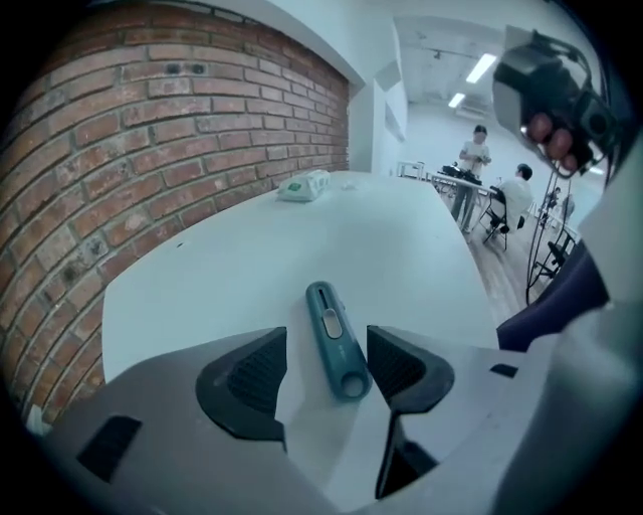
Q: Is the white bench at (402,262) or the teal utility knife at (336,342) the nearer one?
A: The teal utility knife.
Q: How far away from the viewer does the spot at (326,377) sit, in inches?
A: 3.7 inches.
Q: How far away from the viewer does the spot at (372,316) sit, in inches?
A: 5.2 inches.
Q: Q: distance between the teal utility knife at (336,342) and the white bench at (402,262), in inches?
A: 5.7 inches.
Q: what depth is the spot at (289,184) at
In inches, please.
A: 15.0 inches.
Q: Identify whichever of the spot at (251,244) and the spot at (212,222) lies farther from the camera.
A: The spot at (212,222).
